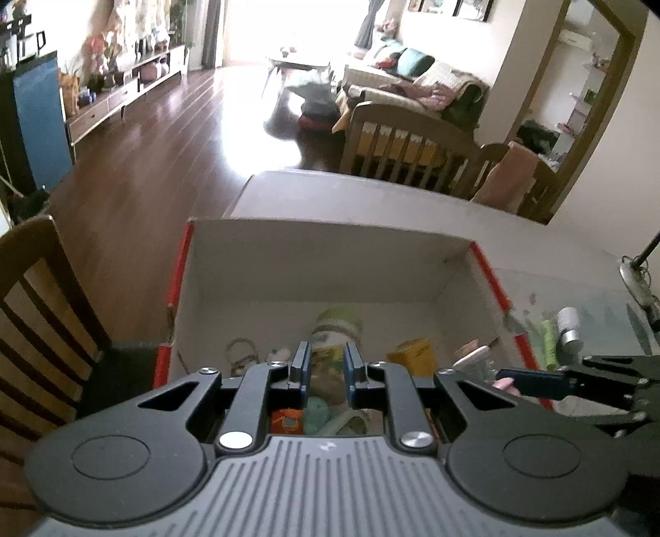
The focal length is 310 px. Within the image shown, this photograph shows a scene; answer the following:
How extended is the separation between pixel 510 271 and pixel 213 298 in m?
0.466

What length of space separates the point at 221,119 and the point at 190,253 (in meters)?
2.635

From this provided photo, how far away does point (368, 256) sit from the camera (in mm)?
303

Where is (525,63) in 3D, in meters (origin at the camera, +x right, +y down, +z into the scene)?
(1.351, -1.467, 1.428)

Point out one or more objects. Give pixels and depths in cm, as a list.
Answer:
- red-edged cardboard box [330,264]: 30.4 cm

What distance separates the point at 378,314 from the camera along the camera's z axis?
35.2cm

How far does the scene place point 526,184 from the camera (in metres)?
1.030

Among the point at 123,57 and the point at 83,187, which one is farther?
the point at 123,57

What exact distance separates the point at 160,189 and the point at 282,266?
1.702m

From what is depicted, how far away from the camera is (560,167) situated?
7.007 ft

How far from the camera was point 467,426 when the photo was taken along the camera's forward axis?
0.202 feet

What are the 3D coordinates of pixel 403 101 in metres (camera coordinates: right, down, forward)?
(0.447, -1.055, 1.619)

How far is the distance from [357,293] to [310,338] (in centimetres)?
7.4

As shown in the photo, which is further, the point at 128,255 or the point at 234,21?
the point at 234,21

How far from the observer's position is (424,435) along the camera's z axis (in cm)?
6.2

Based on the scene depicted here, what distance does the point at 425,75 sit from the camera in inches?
80.59

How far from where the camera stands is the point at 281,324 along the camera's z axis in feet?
1.043

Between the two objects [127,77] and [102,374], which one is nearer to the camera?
[102,374]
